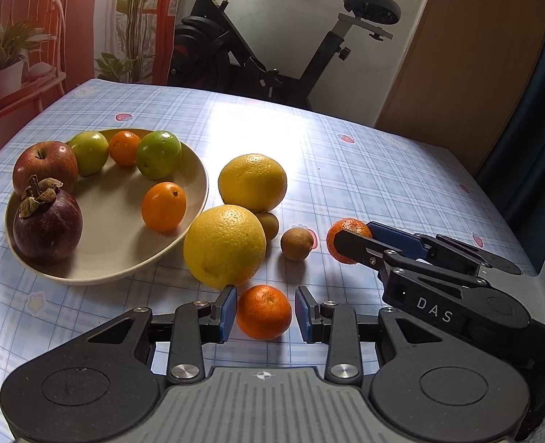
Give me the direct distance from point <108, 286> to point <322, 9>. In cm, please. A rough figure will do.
130 centimetres.
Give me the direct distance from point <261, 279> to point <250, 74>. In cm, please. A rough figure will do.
80 centimetres.
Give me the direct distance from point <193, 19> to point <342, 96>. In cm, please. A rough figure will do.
77 centimetres.
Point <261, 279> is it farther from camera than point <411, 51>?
No.
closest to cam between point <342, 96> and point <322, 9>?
Point <322, 9>.
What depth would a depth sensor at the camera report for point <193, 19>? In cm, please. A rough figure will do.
87 centimetres.
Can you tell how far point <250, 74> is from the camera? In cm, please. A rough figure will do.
80 centimetres.
